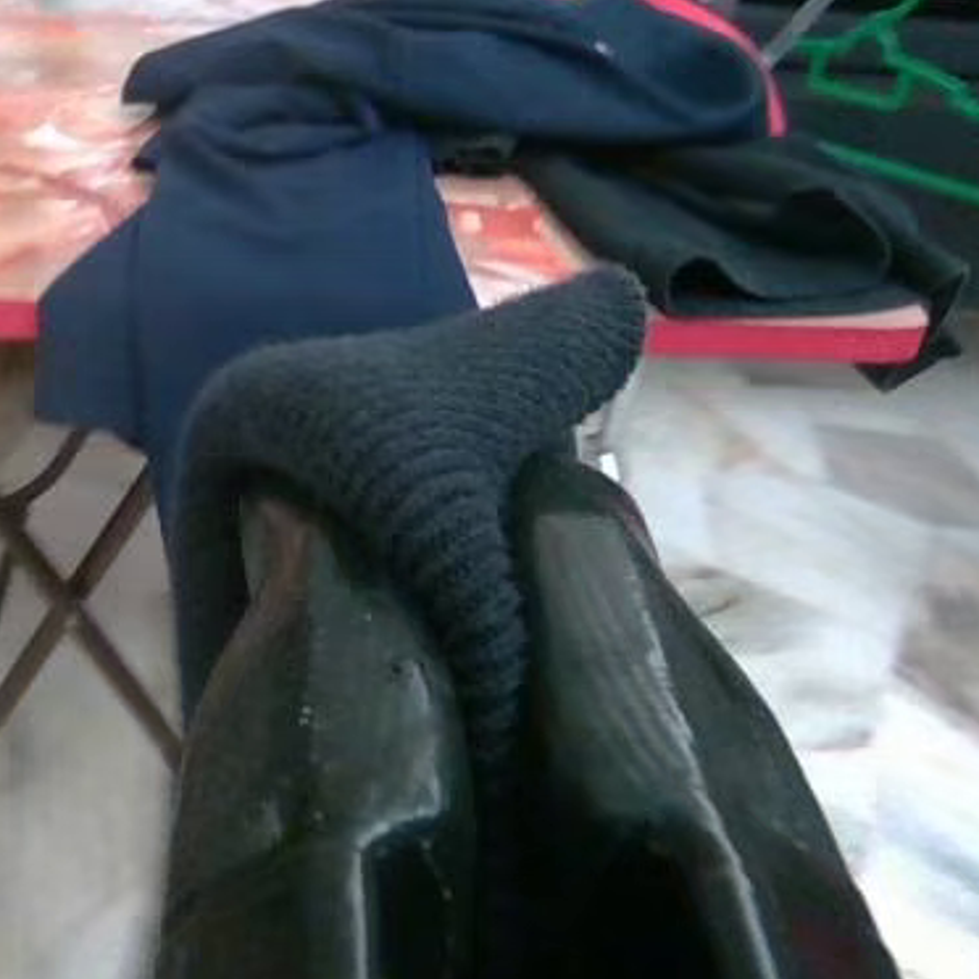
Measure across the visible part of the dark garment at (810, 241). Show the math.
Actual size ~ 19.3 cm
Edges: (530, 183), (963, 273)
Size in the image = sqrt((963 - 530)**2 + (273 - 183)**2) = 442 px
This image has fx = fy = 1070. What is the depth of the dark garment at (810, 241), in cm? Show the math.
Distance from the camera = focal length * actual size / size in the image = 1070 * 19.3 / 442 = 46.7 cm
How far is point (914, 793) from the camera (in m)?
1.137
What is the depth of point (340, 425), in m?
0.073
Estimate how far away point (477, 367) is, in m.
0.082
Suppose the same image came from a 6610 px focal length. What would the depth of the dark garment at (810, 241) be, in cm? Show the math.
Distance from the camera = focal length * actual size / size in the image = 6610 * 19.3 / 442 = 288.6 cm
